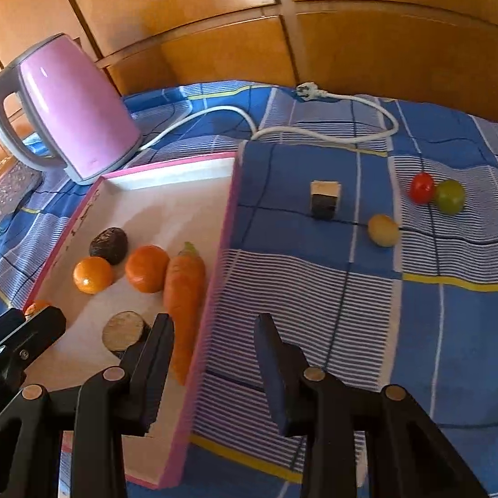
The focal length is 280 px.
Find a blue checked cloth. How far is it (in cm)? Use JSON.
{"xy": [445, 325], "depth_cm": 14.0}
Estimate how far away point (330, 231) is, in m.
0.224
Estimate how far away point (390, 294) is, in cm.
17.3
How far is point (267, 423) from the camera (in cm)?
14.3
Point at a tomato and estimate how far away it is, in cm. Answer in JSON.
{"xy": [422, 186], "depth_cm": 19.7}
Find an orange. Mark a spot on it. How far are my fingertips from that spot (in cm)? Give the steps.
Where the fingertips would meet: pixel (214, 322), depth ≈ 12.9 cm
Orange: pixel (147, 264), depth ≈ 21.3 cm
Forward = object depth - fingertip depth = 21.3 - 12.9 = 8.4 cm
Right of the fingertips ≈ -5.2 cm
Down from the fingertips ≈ -2.2 cm
Distance = sqrt(forward^2 + right^2 + down^2) = sqrt(8.4^2 + (-5.2)^2 + (-2.2)^2) = 10.1 cm
